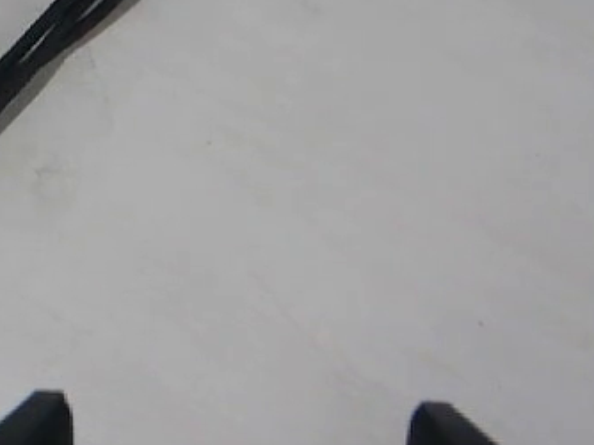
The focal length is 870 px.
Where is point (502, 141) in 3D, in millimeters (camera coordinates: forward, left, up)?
(423, -95, 38)

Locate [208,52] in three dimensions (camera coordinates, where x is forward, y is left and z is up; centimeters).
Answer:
(40.7, 4.1, 7.9)

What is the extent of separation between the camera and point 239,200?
1.216ft

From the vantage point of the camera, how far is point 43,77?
37.7 cm

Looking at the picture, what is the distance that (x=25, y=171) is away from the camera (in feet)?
1.16

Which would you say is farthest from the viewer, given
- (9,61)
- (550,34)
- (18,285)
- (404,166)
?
(550,34)

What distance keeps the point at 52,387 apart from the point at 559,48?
30.6 cm

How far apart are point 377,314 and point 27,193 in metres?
0.15

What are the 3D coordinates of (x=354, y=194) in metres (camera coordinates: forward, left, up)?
(0.387, -0.025, 0.012)

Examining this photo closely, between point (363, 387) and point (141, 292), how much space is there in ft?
0.31

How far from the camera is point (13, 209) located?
0.34 meters

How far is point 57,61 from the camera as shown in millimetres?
383

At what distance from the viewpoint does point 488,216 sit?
39.9 centimetres

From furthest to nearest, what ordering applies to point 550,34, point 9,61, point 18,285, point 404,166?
1. point 550,34
2. point 404,166
3. point 9,61
4. point 18,285

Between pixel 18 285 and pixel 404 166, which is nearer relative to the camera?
pixel 18 285

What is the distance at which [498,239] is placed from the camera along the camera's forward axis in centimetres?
39.4

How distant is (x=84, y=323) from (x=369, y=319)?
11.4 cm

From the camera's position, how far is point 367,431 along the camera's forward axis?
334mm

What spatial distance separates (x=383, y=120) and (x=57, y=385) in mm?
193

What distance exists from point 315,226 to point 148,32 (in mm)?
122

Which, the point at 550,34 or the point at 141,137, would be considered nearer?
the point at 141,137

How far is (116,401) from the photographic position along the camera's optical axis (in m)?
0.32

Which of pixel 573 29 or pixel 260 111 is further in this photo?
pixel 573 29
